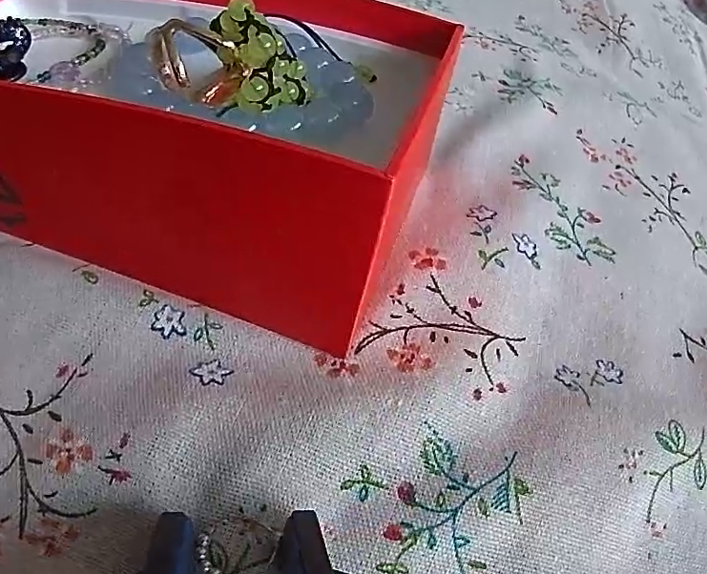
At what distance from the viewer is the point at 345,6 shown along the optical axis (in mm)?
171

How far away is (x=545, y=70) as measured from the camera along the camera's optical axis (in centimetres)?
27.0

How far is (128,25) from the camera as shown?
0.180 meters

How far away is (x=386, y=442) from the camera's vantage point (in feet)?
0.434

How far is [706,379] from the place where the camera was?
6.35 inches

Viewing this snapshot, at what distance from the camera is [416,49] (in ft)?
0.564

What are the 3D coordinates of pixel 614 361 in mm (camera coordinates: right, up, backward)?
(78, -19, -162)

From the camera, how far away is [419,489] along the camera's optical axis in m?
0.127

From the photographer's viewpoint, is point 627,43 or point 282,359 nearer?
point 282,359

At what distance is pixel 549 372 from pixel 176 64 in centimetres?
12.7

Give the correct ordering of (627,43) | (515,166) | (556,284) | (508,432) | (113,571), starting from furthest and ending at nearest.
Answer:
1. (627,43)
2. (515,166)
3. (556,284)
4. (508,432)
5. (113,571)

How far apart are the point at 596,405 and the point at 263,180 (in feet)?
0.342

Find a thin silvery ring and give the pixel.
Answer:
(233, 558)

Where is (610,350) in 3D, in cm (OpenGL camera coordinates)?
(7.7, -1.6, -16.4)

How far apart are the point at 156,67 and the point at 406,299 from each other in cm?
9.2

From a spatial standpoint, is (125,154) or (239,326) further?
(239,326)

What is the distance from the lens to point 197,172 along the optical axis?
117mm

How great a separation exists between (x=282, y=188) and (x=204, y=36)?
1.96 inches
